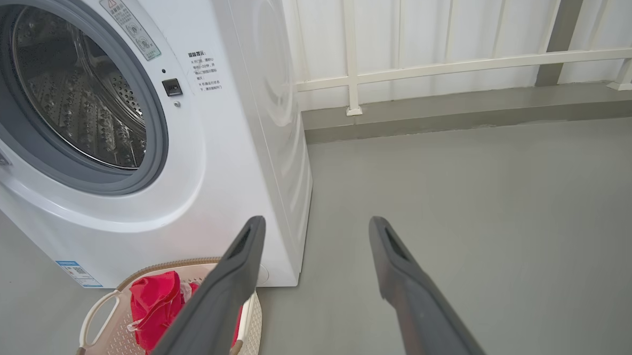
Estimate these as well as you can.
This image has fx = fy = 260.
Estimate the camera's range to the white railing at (x=447, y=64). I need it in cm. 114.6
I'd like the distance from the camera to the surface at (x=506, y=72). I need it in cm. 123.8
Let me know whether the surface at (x=40, y=56) is farther from the camera than 36 centimetres. yes
